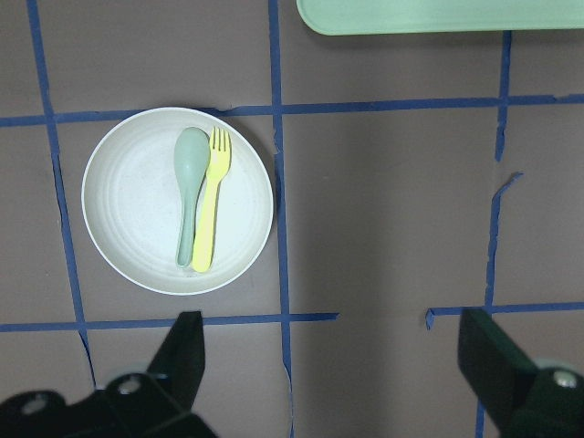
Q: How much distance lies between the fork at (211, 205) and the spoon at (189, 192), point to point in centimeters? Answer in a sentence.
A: Measured in 3D, the distance from the fork at (211, 205) to the spoon at (189, 192) is 3 centimetres.
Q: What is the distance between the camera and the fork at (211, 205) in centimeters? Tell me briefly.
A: The scene depth at the fork at (211, 205) is 46 centimetres.
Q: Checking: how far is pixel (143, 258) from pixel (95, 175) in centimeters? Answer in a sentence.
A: The direct distance between pixel (143, 258) and pixel (95, 175) works out to 10 centimetres.
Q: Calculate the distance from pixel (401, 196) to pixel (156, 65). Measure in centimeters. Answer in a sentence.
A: Pixel (156, 65) lies at a distance from pixel (401, 196) of about 29 centimetres.
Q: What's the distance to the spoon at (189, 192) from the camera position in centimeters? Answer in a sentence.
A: From the viewpoint of this photo, the spoon at (189, 192) is 46 centimetres away.
